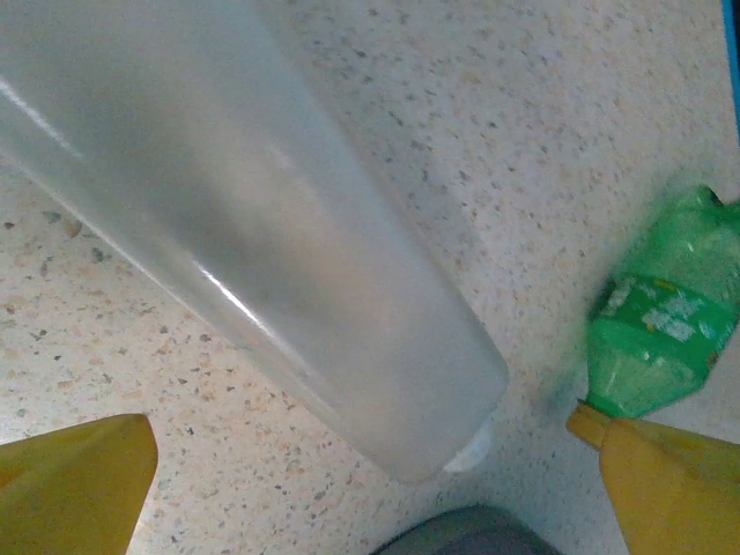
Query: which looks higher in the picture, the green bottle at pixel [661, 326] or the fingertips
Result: The green bottle at pixel [661, 326].
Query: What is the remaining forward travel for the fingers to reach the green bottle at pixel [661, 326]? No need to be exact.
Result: About 0.13 metres.
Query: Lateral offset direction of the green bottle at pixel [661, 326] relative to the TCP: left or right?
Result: Right.
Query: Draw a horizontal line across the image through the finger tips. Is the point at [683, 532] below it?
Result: Yes.
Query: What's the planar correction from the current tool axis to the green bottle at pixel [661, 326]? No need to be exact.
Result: Right 0.15 metres, then down 0.05 metres.
